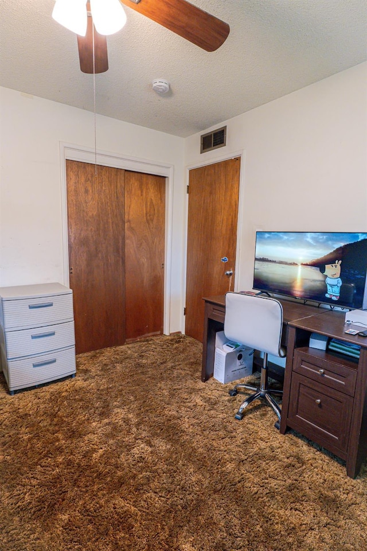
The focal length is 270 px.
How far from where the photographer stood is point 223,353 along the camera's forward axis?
244 cm

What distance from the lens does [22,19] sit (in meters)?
1.57

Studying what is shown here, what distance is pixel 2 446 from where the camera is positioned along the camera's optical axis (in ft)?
5.52

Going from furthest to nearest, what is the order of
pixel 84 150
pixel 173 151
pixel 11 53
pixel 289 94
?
1. pixel 173 151
2. pixel 84 150
3. pixel 289 94
4. pixel 11 53

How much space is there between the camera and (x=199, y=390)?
2.37 meters

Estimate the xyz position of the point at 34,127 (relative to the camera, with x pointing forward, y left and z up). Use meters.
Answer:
(2.48, 1.35, 1.34)

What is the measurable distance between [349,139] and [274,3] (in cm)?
100

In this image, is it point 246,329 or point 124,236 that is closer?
point 246,329

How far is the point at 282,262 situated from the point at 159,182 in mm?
1908

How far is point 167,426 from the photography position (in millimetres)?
1896

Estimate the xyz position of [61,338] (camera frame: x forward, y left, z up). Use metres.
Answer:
(2.40, 1.07, -0.55)

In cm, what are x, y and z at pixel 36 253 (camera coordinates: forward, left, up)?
(261, 139, 20)

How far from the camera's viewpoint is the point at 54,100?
2531 millimetres

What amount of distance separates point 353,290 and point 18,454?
233 cm

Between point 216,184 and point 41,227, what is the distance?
186 cm

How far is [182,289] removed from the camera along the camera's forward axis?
366 cm

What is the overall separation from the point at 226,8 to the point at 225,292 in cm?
226

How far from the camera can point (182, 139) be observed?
11.4 ft

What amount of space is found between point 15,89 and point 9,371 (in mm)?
2366

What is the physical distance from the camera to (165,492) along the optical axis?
1.41 m

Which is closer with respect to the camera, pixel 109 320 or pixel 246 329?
pixel 246 329

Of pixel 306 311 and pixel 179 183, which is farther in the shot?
pixel 179 183

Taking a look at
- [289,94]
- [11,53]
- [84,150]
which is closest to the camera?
[11,53]
